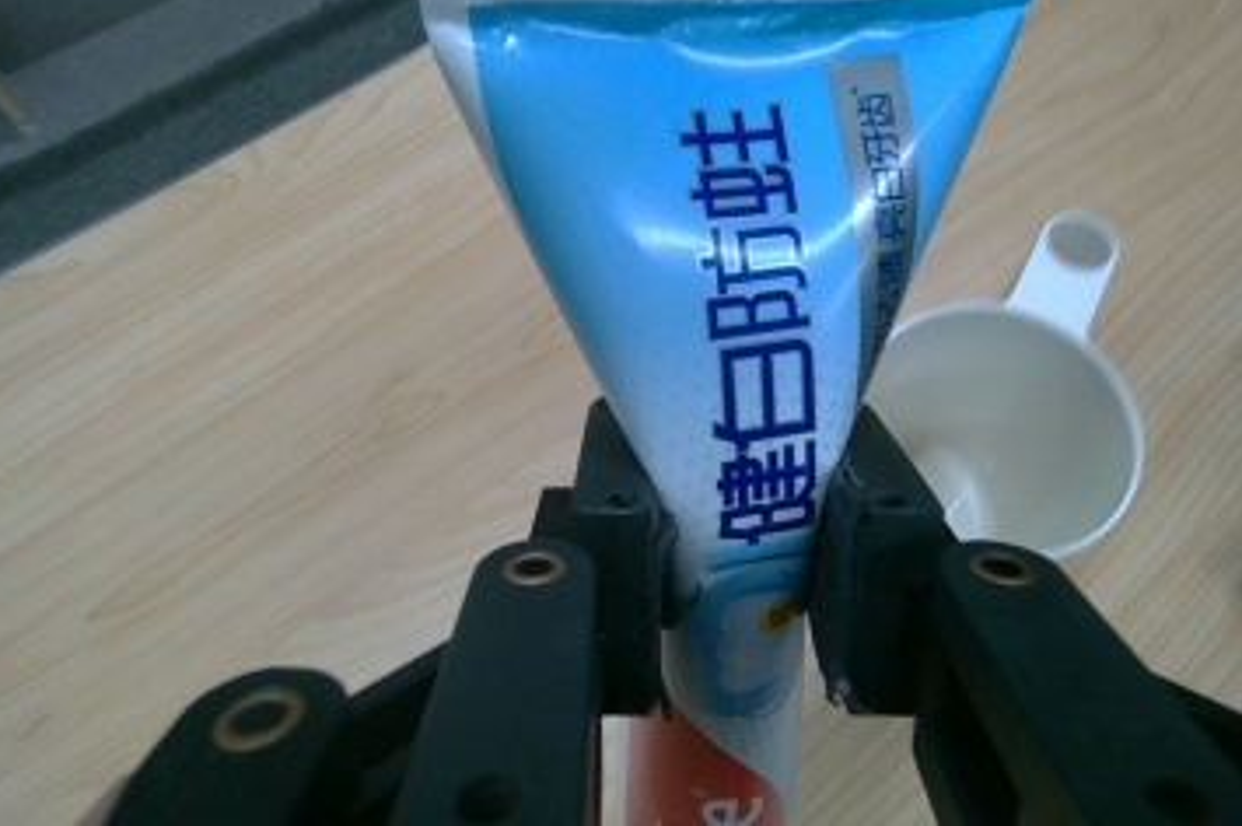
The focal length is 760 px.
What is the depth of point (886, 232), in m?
0.079
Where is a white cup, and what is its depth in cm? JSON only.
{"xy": [998, 397], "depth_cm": 24.9}
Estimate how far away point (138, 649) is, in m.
0.283
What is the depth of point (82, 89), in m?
1.323
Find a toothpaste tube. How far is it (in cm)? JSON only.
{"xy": [722, 131], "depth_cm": 7.6}
